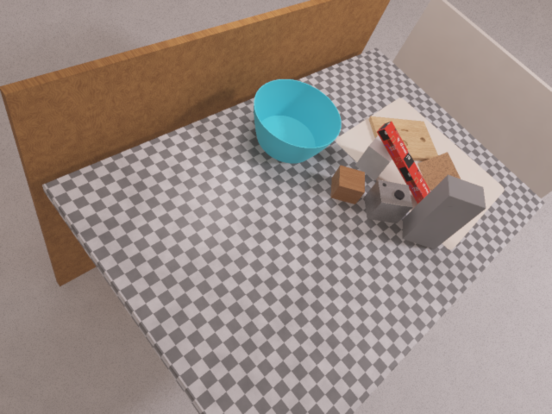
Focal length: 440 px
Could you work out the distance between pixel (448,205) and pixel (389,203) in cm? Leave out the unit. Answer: 13.5
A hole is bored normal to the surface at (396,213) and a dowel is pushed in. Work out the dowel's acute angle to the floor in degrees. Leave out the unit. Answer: 0
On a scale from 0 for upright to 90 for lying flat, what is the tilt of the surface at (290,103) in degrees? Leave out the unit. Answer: 20
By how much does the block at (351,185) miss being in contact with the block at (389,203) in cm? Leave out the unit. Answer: 2.4
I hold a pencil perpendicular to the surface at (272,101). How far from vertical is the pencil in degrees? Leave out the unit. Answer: 71
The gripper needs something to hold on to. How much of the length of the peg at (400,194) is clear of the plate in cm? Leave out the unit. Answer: 0.6
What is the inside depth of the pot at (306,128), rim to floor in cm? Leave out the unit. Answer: 9.8
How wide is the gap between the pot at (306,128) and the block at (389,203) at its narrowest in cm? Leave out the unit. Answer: 14.2
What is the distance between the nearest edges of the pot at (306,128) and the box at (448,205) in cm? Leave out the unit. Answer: 25.2
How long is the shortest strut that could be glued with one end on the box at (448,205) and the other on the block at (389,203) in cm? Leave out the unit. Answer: 1.5
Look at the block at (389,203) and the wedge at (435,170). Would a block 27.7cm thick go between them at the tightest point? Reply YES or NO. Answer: NO
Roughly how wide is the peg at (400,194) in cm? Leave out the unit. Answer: 2.5
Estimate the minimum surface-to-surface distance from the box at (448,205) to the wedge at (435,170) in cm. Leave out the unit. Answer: 12.6
